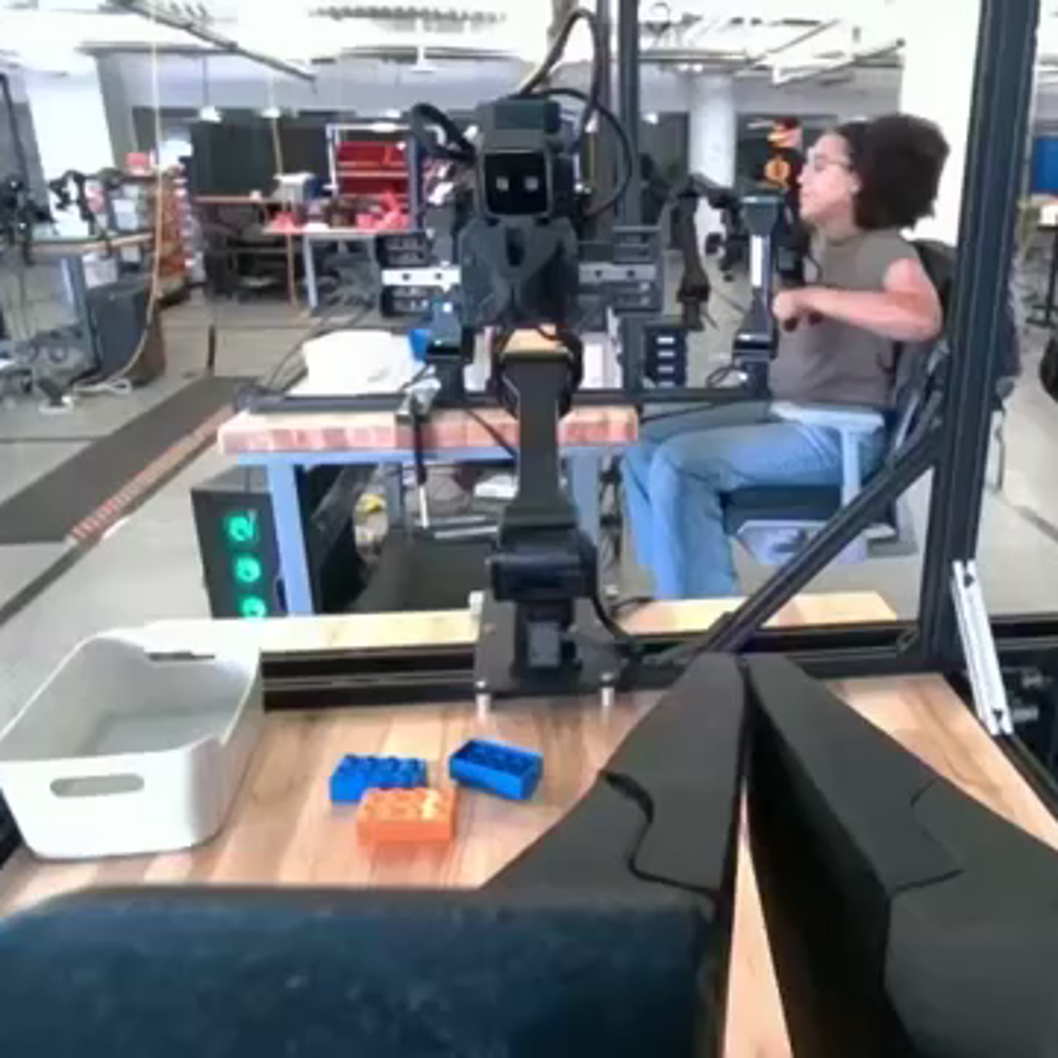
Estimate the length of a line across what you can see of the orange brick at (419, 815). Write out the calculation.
Physical size ≈ 6.6 cm
Edges: (357, 815), (454, 815)
Size in the image = 454 - 357 = 97 px
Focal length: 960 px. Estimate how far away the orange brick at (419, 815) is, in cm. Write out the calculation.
Distance = focal length · physical size / size in the image = 960 · 6.6 / 97 = 65.3 cm
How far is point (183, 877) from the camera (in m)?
0.61
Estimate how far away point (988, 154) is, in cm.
70.6
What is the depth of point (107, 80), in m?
4.61
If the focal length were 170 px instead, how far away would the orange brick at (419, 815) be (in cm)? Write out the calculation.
Distance = focal length · physical size / size in the image = 170 · 6.6 / 97 = 11.6 cm
